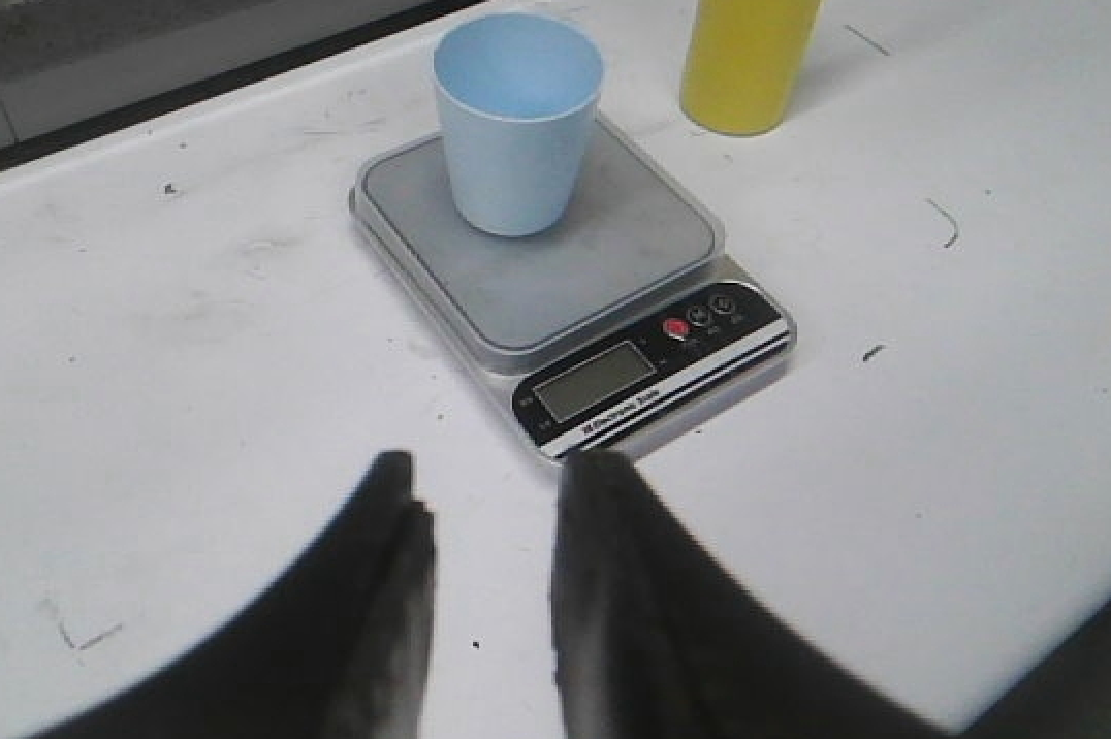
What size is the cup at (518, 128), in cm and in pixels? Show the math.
True size ~ 10.1 cm
Opposite edges: (518, 13), (518, 236)
Size in pixels = 236 - 13 = 223 px
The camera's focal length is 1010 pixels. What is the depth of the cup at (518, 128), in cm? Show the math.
Distance from the camera = focal length * true size / size in pixels = 1010 * 10.1 / 223 = 45.7 cm
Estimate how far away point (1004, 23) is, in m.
0.677
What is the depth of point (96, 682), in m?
0.376
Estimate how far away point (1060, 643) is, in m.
0.397
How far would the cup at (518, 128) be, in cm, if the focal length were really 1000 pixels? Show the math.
Distance from the camera = focal length * true size / size in pixels = 1000 * 10.1 / 223 = 45.3 cm
